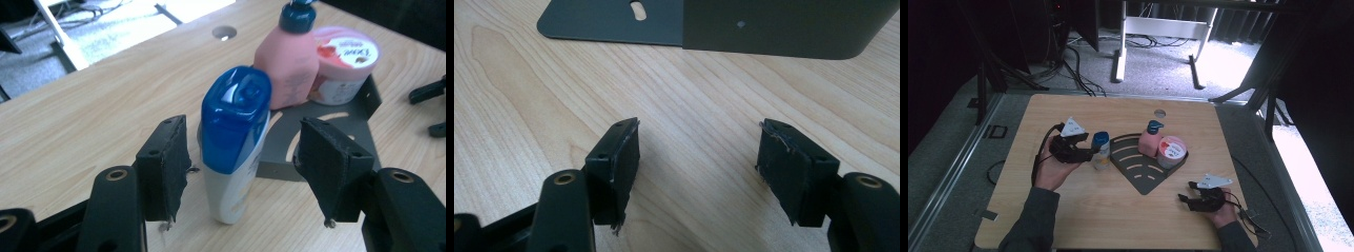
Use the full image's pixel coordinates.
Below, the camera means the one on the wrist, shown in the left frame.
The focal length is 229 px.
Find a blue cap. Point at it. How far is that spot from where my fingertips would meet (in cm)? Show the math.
Where the fingertips would meet: at (242, 141), depth ≈ 11.4 cm
Blue cap: at (235, 144), depth ≈ 12.5 cm
Forward = object depth − fingertip depth = 12.5 − 11.4 = 1.1 cm
Right of the fingertips ≈ -0.3 cm
Down from the fingertips ≈ 0.2 cm
Total distance = √(forward² + right² + down²) = √(1.1² + (-0.3)² + 0.2²) = 1.2 cm
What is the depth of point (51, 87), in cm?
36.1
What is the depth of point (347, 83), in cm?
29.4
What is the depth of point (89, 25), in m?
1.594
